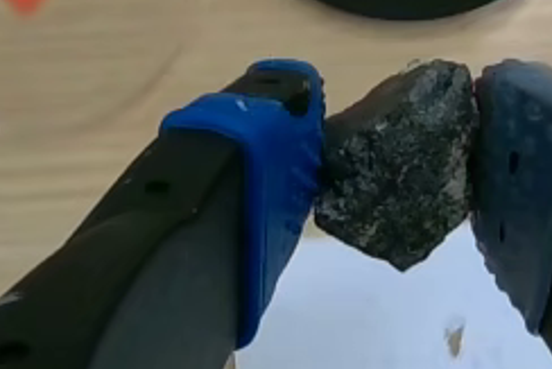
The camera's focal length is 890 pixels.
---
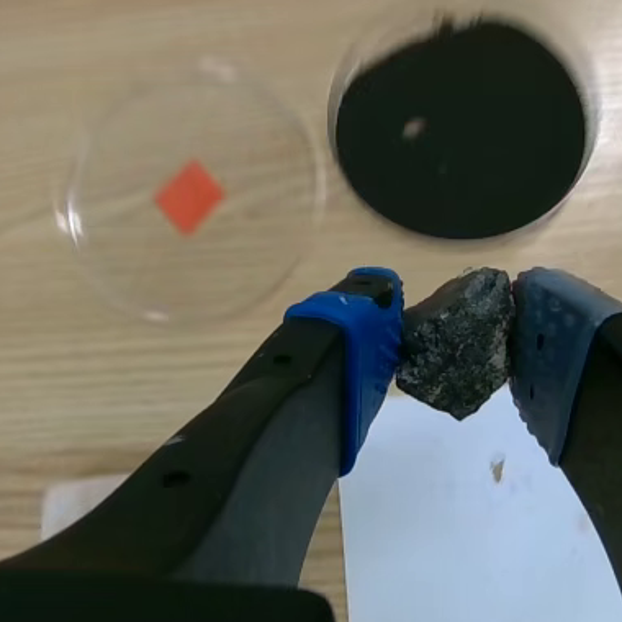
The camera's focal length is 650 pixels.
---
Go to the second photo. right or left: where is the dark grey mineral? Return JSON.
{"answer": "right"}

